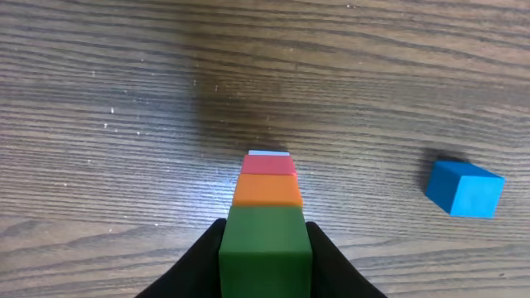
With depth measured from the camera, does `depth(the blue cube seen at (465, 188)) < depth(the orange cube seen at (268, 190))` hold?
No.
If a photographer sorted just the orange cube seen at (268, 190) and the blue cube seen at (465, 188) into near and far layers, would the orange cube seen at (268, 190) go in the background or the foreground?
The foreground.
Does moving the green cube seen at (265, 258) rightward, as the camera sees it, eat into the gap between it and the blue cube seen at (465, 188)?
Yes.
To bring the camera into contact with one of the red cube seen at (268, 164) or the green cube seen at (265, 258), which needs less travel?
The green cube.
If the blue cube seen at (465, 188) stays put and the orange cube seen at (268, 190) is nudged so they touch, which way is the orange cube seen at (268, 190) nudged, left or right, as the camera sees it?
Right.
